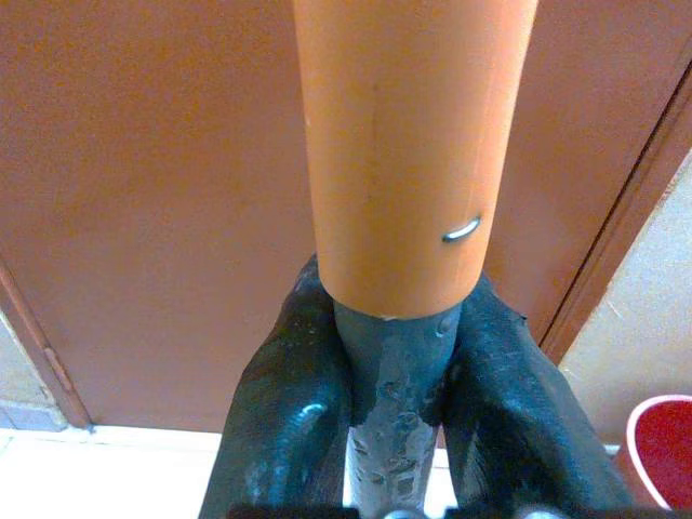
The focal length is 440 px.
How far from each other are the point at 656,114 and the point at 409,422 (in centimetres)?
51.8

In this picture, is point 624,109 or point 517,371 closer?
point 517,371

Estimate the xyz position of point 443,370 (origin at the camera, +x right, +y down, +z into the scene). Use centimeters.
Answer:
(1.5, 1.8, 7.1)

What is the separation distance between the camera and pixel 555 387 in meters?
0.060

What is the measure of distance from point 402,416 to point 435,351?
16mm

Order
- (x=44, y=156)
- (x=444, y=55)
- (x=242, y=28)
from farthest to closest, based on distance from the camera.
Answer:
(x=44, y=156) → (x=242, y=28) → (x=444, y=55)

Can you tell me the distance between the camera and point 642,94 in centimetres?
44.3

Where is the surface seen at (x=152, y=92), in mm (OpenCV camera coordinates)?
(-206, -175, 458)

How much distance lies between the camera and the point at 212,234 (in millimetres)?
571

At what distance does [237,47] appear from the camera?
0.428 meters

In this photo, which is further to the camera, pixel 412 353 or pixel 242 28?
pixel 242 28

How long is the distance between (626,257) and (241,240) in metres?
0.498

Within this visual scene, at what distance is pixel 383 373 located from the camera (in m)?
0.068

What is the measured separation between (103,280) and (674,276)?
2.569ft

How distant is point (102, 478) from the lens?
79.1 cm

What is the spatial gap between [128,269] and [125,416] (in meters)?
0.388

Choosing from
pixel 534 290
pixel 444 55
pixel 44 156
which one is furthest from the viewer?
pixel 534 290

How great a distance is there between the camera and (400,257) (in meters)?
0.056

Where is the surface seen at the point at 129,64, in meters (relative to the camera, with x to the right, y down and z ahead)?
(-0.222, -0.197, 0.441)

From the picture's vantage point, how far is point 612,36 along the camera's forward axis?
410 millimetres

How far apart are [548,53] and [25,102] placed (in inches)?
21.20

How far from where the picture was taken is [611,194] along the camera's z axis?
514mm

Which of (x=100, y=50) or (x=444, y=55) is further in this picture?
(x=100, y=50)
